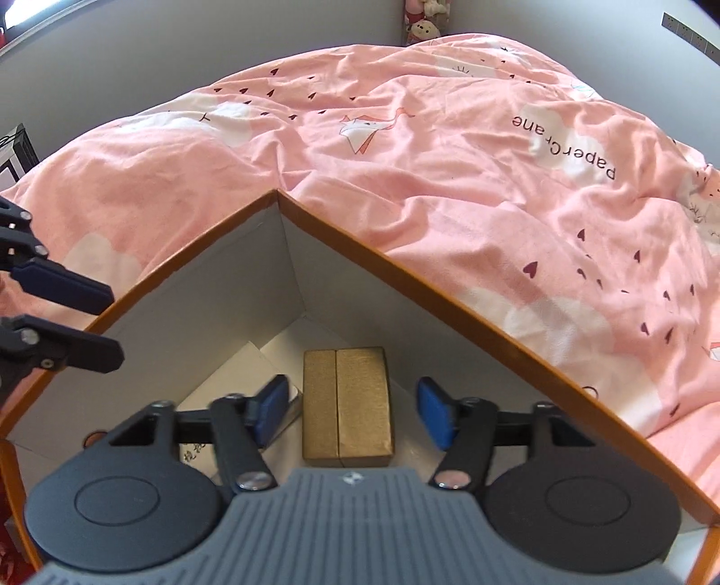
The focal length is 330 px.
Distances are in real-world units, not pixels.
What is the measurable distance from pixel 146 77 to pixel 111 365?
4.557 ft

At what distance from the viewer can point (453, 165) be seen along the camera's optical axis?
1.115ft

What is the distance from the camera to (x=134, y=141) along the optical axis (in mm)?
262

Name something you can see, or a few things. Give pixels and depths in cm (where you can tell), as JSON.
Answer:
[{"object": "small gold box", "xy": [345, 403], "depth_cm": 15.9}, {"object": "orange-rimmed carton", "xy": [450, 293]}]

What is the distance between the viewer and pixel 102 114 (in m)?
0.867

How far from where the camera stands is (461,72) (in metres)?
0.536

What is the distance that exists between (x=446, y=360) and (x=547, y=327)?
115 mm

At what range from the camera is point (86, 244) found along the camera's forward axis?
0.691ft

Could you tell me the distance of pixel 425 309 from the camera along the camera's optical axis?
5.43 inches

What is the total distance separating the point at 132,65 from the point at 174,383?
1.348 metres

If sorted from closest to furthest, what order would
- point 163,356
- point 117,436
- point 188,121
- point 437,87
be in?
1. point 117,436
2. point 163,356
3. point 188,121
4. point 437,87

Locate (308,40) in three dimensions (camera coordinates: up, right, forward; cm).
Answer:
(128.2, -22.3, 126.6)

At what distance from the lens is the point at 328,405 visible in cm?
16.0

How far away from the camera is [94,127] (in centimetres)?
87.5

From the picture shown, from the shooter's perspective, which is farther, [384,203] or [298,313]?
[384,203]

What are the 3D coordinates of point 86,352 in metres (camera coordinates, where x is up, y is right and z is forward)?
(-0.019, -0.106, 0.102)

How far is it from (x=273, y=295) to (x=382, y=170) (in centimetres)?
17.3

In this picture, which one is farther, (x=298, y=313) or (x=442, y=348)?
(x=298, y=313)
